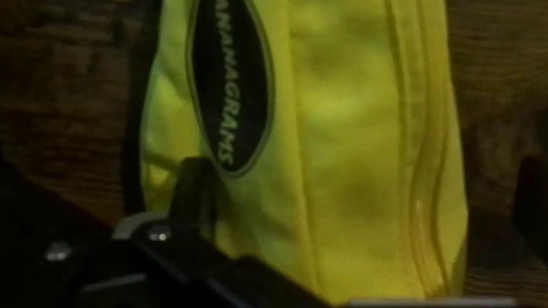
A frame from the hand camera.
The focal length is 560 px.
The distance from the camera to the surface at (x=131, y=84) is 0.176 meters.
The image puts the surface at (x=68, y=173) at a depth of 0.180 meters.
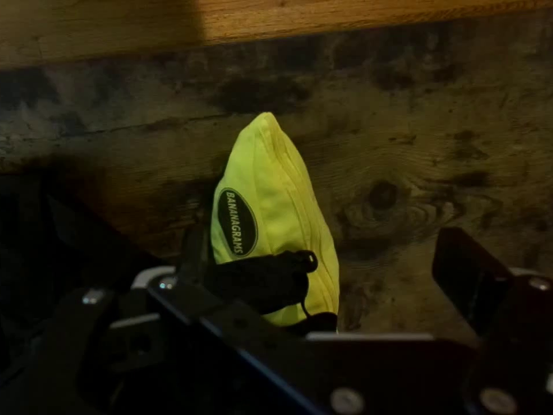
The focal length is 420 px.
The distance from the camera to the yellow pouch @ (x=278, y=210) is 0.280 meters.
The image puts the desk @ (x=448, y=127) at a depth of 0.352 meters.
